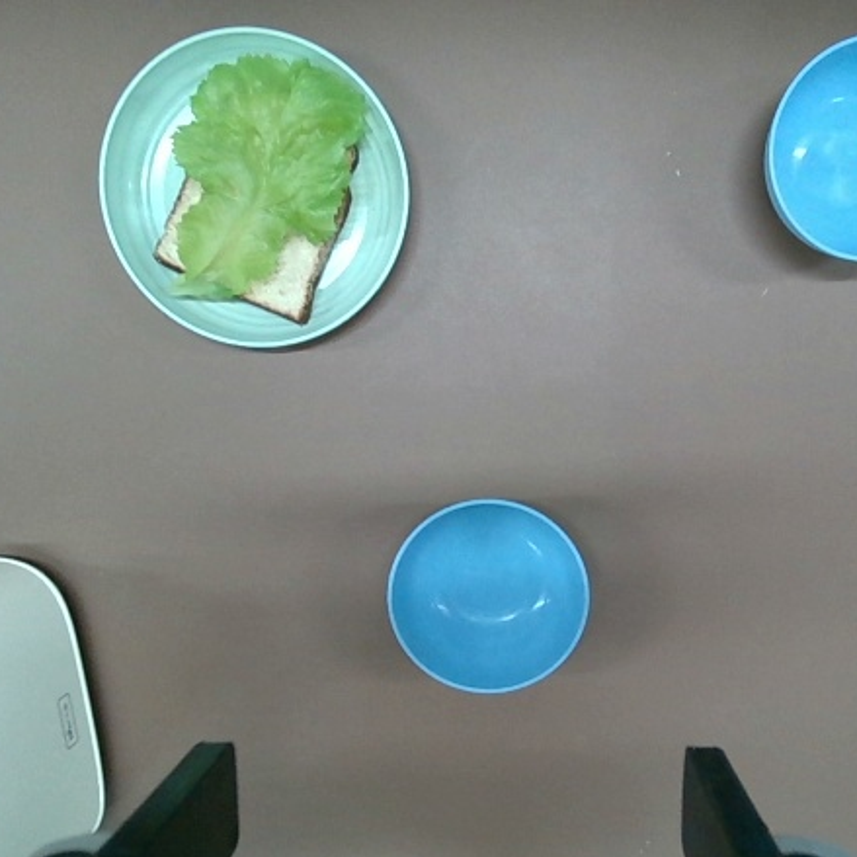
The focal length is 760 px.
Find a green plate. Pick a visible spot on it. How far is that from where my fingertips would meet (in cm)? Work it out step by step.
Where the fingertips would meet: pixel (464, 762), depth ≈ 16.4 cm
Green plate: pixel (139, 174), depth ≈ 49.8 cm
Ahead = object depth − fingertip depth = 49.8 − 16.4 = 33.4 cm
Right of the fingertips ≈ -23.7 cm
Down from the fingertips ≈ -26.3 cm
Straight-line distance = √(ahead² + right² + down²) = √(33.4² + (-23.7)² + (-26.3)²) = 48.7 cm
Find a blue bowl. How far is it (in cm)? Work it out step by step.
Location: (490, 604)
Opposite edges: (389, 596), (588, 596)
Size in pixels = 588 − 389 = 199 px
Physical size ≈ 13.5 cm
Depth = focal length × physical size ÷ size in pixels = 760 × 13.5 ÷ 199 = 51.6 cm
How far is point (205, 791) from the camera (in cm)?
13.5
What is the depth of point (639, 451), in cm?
54.3
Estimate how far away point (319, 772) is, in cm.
58.0
